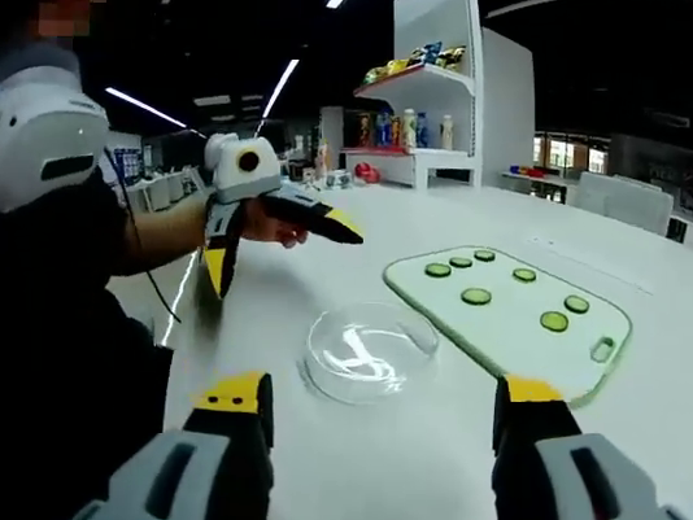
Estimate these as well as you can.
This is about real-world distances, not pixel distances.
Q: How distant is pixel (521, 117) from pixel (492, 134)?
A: Measured point to point, pixel (492, 134) and pixel (521, 117) are 731 mm apart.
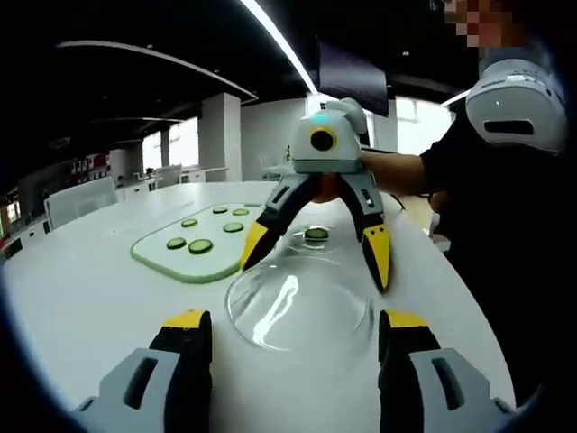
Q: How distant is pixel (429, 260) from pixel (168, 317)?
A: Measured point to point, pixel (168, 317) and pixel (429, 260) are 282 mm apart.
